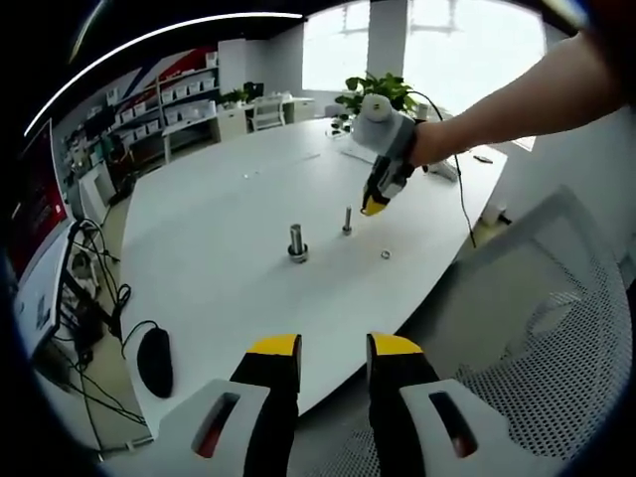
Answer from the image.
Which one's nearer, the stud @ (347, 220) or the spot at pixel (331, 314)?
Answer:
the spot at pixel (331, 314)
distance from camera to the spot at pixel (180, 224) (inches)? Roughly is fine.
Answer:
~17 inches
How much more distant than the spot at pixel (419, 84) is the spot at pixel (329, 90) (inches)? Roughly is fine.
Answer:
~49 inches
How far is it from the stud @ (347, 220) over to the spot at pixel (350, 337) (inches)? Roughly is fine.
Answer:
~9 inches
